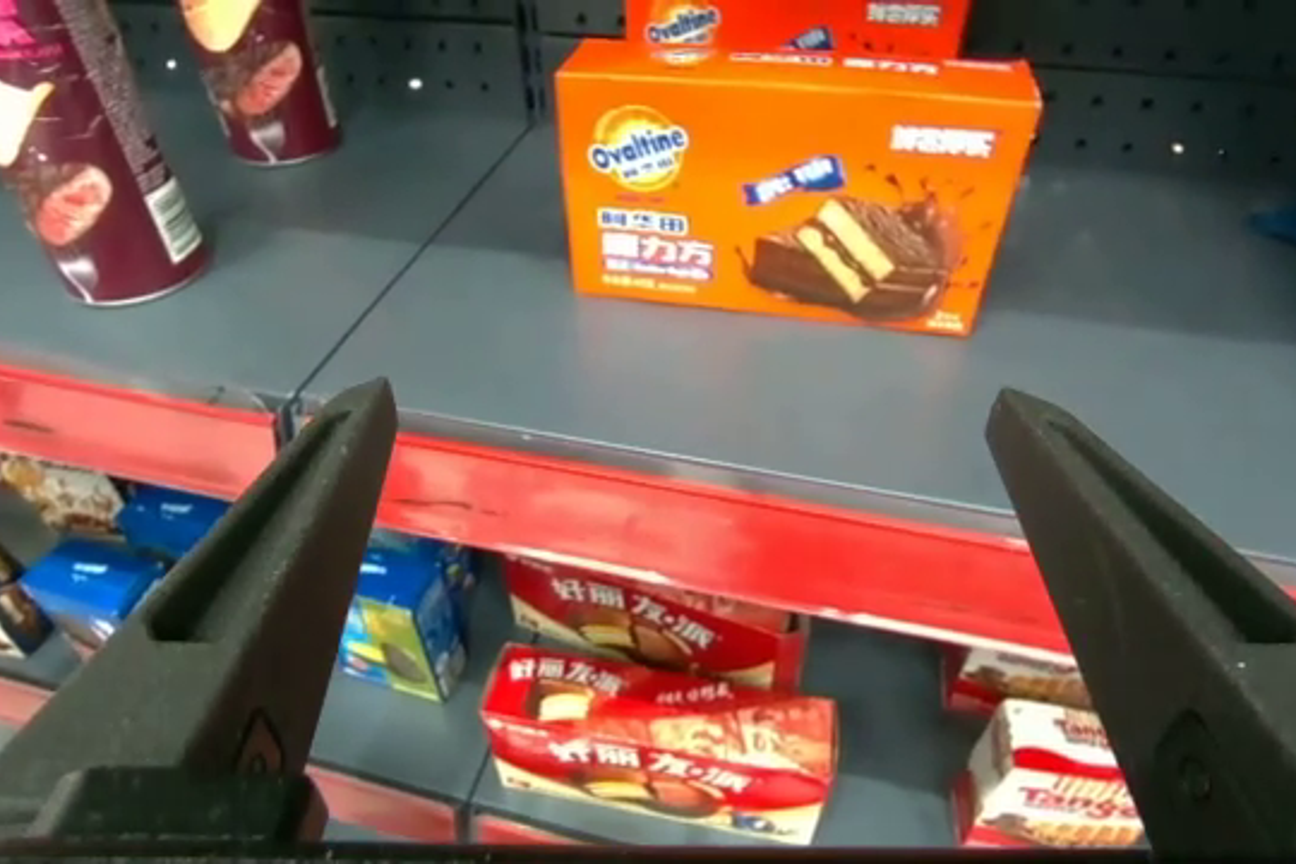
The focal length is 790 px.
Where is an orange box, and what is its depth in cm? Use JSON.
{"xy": [793, 178], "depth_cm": 31.5}
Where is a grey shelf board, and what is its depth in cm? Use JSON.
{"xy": [1208, 337], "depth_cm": 34.4}
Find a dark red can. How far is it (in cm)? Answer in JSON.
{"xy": [25, 58], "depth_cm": 29.5}
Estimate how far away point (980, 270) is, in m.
0.326
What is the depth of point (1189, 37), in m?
0.419
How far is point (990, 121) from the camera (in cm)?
28.7
